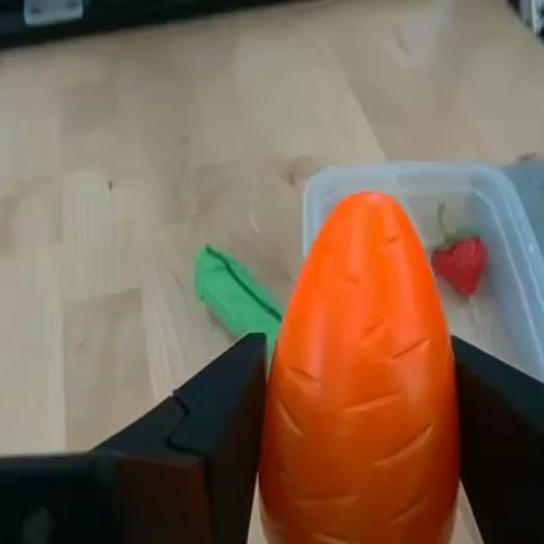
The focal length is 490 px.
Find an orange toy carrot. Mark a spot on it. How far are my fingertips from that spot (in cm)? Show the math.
Where the fingertips would meet: at (360, 362), depth ~ 11.0 cm
Orange toy carrot: at (360, 448), depth ~ 8.0 cm
Forward = object depth - fingertip depth = 8.0 - 11.0 = -3.0 cm
Right of the fingertips ~ -0.3 cm
Down from the fingertips ~ 0.9 cm
Total distance = sqrt(forward**2 + right**2 + down**2) = sqrt((-3.0)**2 + (-0.3)**2 + 0.9**2) = 3.1 cm
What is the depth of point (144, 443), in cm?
6.1
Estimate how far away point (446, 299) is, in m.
0.296
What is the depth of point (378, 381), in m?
0.082
